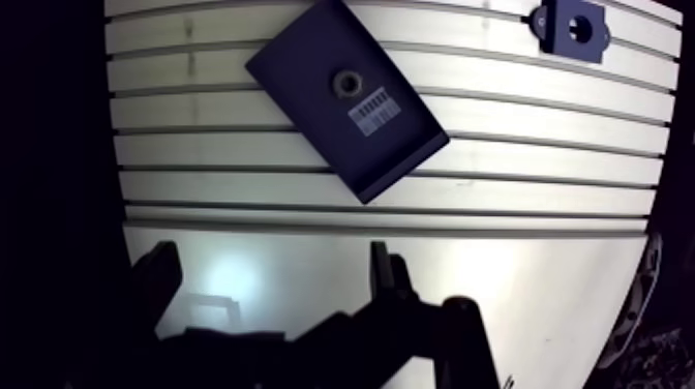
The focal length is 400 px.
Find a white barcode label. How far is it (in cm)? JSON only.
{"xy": [378, 110], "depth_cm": 44.1}
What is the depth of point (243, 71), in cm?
43.1
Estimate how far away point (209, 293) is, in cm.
53.5
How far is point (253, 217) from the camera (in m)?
0.502
